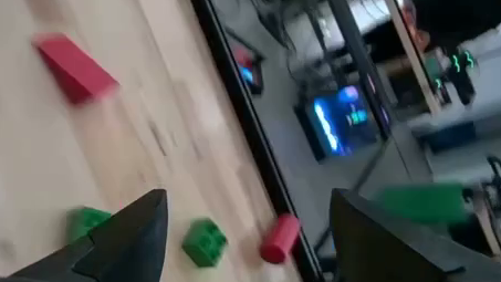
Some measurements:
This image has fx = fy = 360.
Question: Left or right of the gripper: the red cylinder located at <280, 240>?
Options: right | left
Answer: right

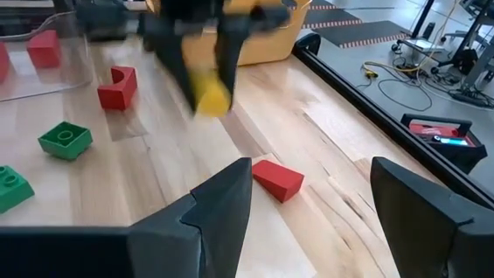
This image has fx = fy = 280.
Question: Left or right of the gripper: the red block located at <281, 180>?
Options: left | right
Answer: left

